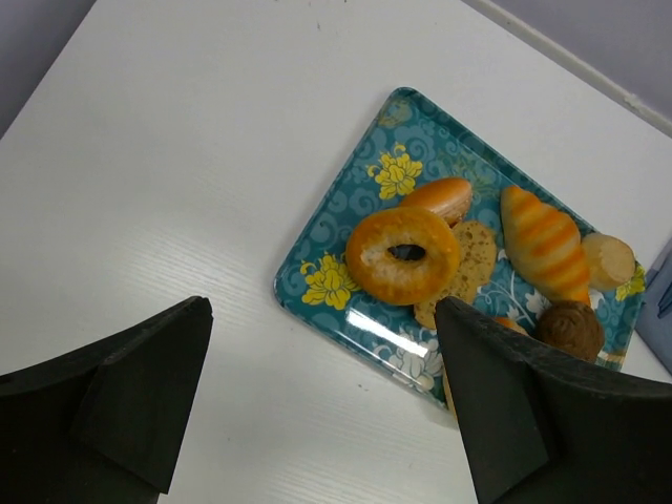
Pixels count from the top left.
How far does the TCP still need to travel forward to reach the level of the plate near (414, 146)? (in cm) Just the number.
27.9

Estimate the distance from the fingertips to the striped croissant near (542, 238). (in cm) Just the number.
33.3

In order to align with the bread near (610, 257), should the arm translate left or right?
right

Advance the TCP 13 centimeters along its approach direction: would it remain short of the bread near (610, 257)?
Yes

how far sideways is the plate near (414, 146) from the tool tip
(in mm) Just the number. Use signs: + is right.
+86

